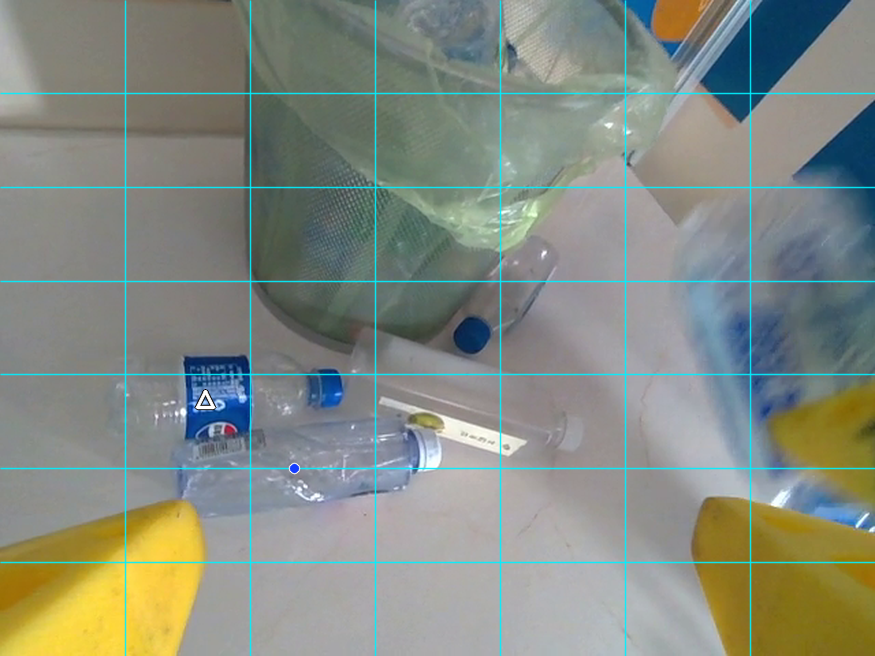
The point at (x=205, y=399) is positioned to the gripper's left.
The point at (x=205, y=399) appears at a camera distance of 0.351 m.
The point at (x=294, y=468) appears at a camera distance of 0.351 m.
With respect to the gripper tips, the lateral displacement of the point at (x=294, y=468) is 0.097 m left.
